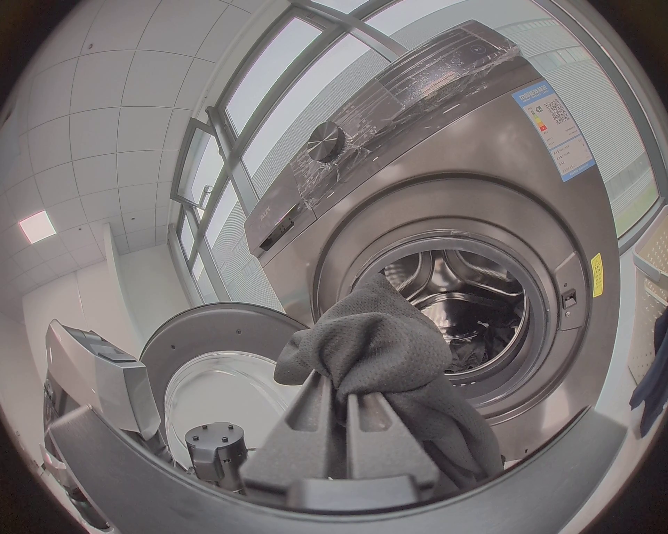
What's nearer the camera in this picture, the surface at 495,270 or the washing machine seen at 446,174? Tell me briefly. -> Going with the washing machine seen at 446,174.
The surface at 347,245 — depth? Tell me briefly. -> I'd estimate 27.3 cm.
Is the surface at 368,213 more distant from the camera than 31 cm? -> no
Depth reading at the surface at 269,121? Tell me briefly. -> The depth is 120.5 cm.
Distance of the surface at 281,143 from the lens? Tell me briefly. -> Looks like 120.6 cm.
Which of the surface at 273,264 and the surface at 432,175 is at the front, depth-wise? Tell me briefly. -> The surface at 432,175 sits closer.
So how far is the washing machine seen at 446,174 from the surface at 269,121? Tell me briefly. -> approx 165.9 cm
